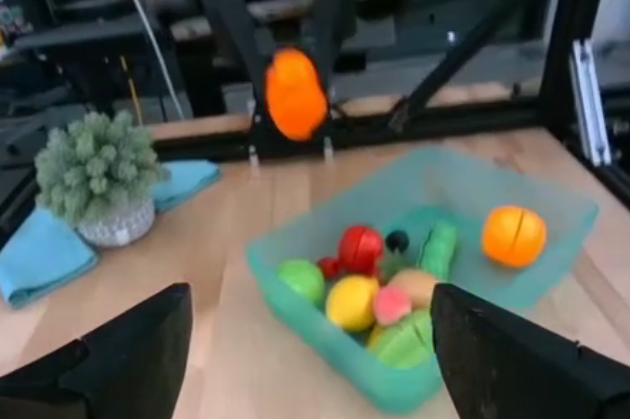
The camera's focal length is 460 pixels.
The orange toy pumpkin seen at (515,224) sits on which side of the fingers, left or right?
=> Right
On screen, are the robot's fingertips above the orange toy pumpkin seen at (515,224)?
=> No
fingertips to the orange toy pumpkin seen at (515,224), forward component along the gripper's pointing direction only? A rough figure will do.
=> 11 in
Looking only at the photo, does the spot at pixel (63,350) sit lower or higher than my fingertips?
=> Lower
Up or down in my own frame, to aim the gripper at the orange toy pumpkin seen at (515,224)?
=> Down
